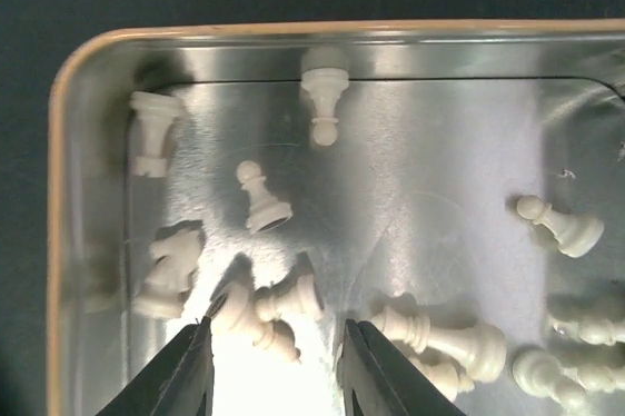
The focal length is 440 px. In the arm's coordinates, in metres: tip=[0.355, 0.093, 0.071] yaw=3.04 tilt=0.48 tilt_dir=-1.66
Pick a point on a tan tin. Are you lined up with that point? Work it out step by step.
Tan tin: at (58, 260)
Going straight down, the gripper lands at: (277, 295)
Gap right in the picture ≈ -0.055 m
Gap up in the picture ≈ 0.018 m
Picture right, in the arm's axes = (cos(yaw), sin(yaw)) = (cos(3.04), sin(3.04)) = (-0.995, 0.101)
Picture up, in the arm's axes = (-sin(yaw), cos(yaw)) = (-0.101, -0.995)
Move = gap right × picture right + gap up × picture up = -0.055 × (-0.995, 0.101) + 0.018 × (-0.101, -0.995) = (0.053, -0.023) m
Goal = tip + move = (0.355, 0.093) + (0.053, -0.023) = (0.408, 0.070) m
Distance to move = √(0.053² + (-0.023)²) = 0.058 m
Lined up (within 0.02 m)? 0.058 ≥ 0.02, so no
